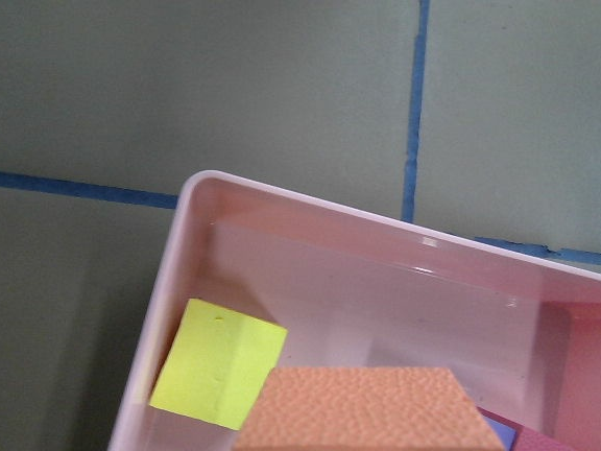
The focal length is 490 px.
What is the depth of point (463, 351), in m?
0.377
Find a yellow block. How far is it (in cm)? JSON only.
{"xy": [225, 350], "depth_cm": 28.0}
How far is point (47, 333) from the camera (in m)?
0.319
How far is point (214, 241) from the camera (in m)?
0.344
